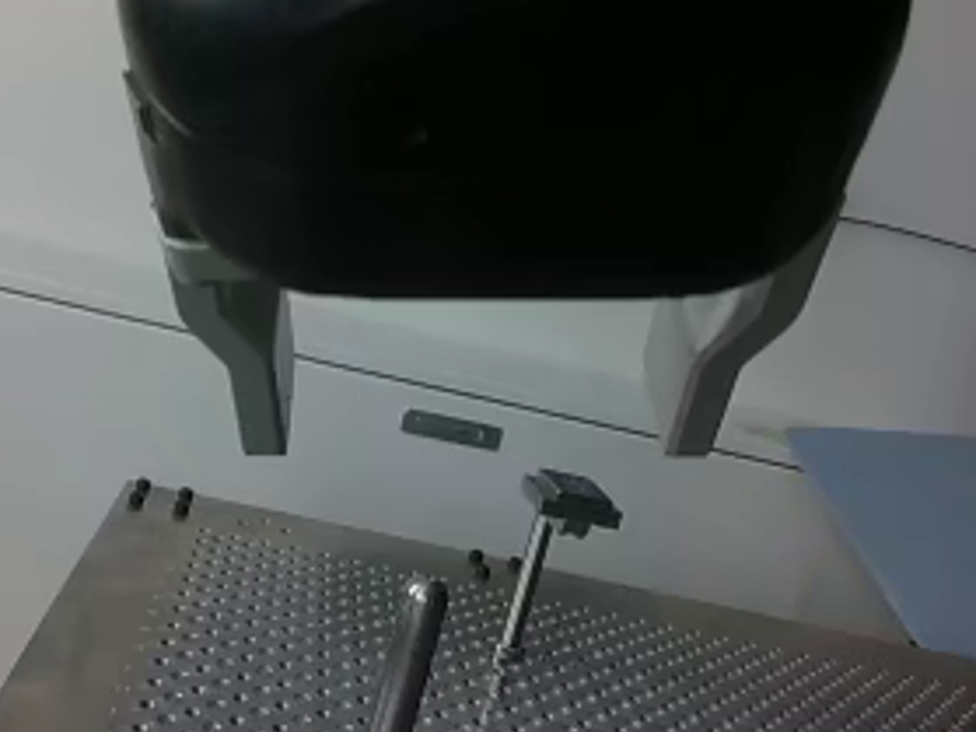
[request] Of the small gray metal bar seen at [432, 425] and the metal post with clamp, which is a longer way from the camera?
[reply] the small gray metal bar
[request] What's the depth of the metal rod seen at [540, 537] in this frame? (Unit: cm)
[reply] 60.8 cm
